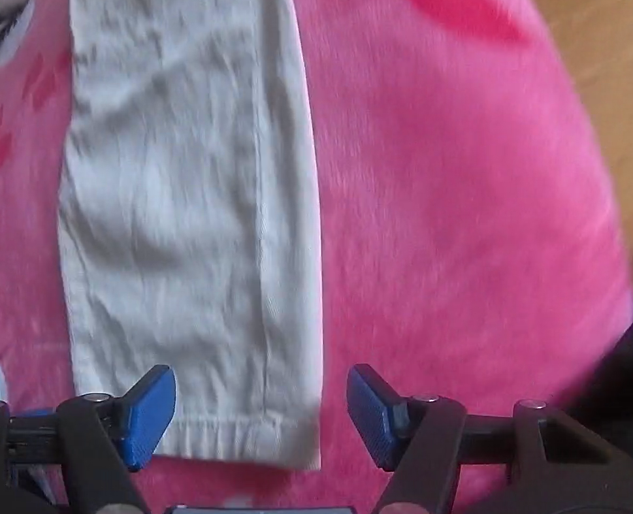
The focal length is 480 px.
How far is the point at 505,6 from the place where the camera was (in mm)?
204

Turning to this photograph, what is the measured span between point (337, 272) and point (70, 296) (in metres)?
0.184

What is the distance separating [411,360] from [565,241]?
79 mm

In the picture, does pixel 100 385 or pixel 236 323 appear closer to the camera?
pixel 236 323

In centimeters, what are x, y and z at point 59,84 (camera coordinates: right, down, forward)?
(-22.6, -15.6, 37.4)

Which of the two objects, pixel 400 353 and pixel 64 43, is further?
pixel 64 43

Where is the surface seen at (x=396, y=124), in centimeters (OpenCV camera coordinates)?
(3.5, -5.6, 20.2)

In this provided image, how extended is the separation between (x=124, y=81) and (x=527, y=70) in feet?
0.820

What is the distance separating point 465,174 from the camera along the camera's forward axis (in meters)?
0.190

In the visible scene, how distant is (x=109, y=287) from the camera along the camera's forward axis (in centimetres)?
26.7

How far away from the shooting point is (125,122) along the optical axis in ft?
0.943

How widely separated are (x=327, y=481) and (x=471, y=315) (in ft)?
0.288

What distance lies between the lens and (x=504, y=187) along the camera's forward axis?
0.186 meters

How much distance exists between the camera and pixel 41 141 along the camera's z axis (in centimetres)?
36.9

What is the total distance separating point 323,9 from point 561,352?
19.4 centimetres

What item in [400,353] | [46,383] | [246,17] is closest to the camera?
[400,353]

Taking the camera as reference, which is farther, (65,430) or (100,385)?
(100,385)

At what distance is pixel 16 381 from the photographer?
326 mm

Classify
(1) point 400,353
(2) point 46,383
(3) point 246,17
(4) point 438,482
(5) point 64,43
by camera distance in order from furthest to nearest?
(5) point 64,43 → (2) point 46,383 → (3) point 246,17 → (1) point 400,353 → (4) point 438,482

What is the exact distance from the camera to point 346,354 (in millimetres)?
194

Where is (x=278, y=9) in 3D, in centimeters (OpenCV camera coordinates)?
(-1.8, -13.2, 23.8)

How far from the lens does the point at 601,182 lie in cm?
18.8

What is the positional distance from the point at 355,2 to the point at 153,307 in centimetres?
18.8
